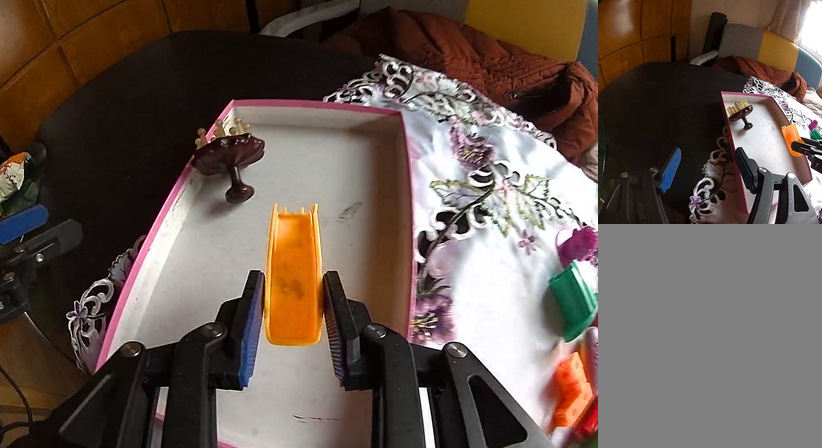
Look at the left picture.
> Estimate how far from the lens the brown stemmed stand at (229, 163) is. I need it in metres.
0.221
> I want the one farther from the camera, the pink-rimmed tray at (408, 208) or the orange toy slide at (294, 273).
pink-rimmed tray
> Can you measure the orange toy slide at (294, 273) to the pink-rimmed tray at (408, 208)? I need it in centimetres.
11.1
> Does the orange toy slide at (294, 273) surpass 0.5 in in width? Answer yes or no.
yes
